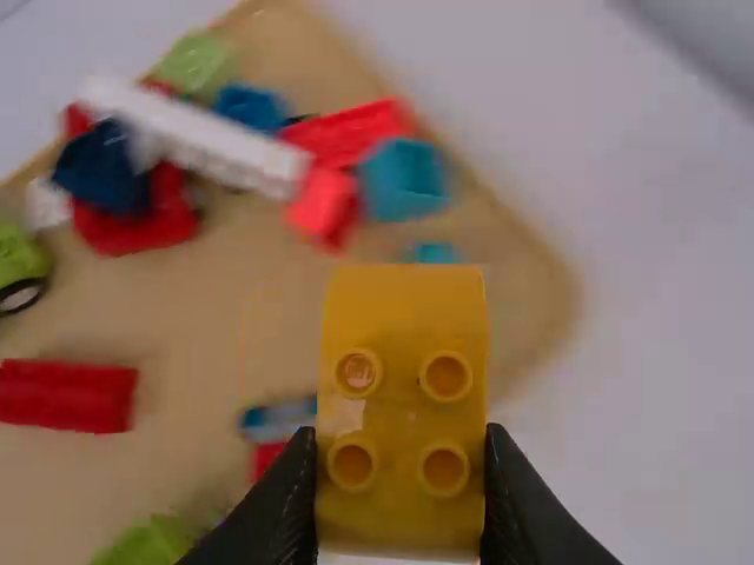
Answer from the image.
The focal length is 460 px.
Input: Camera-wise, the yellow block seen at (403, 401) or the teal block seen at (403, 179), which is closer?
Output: yellow block
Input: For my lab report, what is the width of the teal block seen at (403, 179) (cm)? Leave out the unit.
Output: 4.5
